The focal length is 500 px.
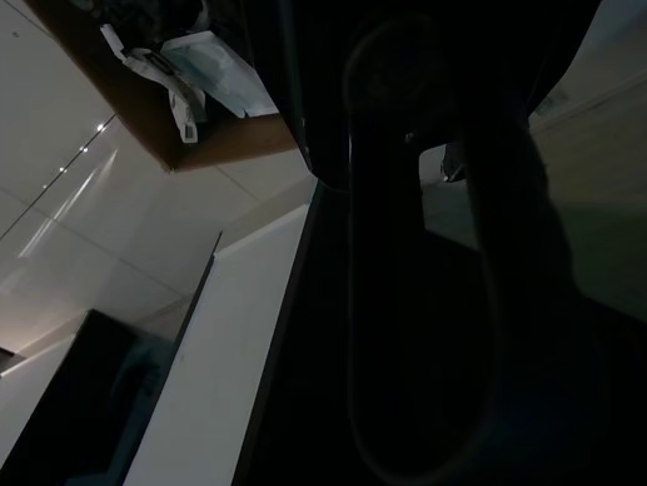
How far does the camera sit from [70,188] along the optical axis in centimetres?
110.0

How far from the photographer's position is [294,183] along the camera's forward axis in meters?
0.991

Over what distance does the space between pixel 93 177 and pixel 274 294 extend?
50.6 cm

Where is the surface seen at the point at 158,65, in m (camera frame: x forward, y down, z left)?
(0.684, -0.241, 0.223)

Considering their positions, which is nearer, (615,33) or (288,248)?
(615,33)

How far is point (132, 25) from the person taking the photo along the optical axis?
63.4 centimetres

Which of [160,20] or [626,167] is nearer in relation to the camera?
[160,20]

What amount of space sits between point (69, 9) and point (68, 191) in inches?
21.15

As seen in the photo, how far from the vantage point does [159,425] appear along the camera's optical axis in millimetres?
863

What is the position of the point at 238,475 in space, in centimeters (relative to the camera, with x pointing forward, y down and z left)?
(65.5, 30.4, 11.1)

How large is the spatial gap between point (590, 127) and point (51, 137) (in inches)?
39.13

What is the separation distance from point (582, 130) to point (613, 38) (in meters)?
0.157

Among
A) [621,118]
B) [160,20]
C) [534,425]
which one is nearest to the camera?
[534,425]

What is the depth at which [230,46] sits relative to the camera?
664mm

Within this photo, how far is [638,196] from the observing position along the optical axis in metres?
0.878

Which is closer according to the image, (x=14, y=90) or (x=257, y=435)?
(x=257, y=435)

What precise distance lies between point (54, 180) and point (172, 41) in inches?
23.17

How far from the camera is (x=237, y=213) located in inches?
42.67

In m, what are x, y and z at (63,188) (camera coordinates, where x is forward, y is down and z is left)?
(1.104, -0.119, 0.563)

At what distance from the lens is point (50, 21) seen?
2.083 feet

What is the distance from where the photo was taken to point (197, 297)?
3.414 ft

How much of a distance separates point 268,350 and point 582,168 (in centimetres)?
63.0

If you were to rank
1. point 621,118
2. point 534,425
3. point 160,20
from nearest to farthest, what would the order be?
point 534,425, point 160,20, point 621,118
